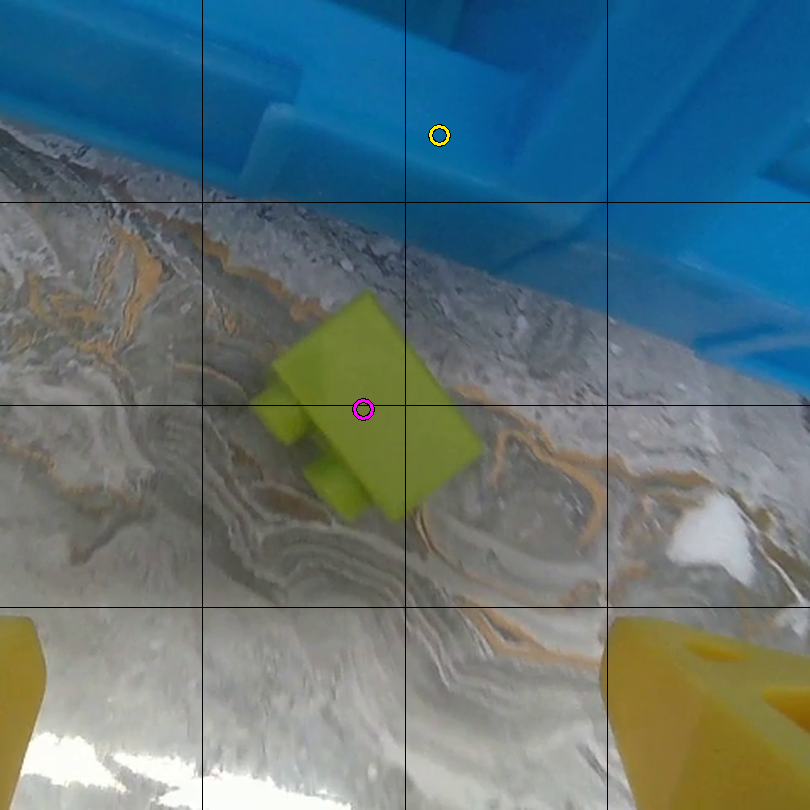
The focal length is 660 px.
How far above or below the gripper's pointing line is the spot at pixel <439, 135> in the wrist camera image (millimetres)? Up 67 mm
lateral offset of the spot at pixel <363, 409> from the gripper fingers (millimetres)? Right 6 mm
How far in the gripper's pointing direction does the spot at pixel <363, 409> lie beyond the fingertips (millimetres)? 23 mm
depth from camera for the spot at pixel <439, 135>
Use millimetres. 78 mm
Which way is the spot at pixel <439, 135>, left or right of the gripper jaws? Right
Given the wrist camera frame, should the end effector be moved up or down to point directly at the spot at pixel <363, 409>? Up
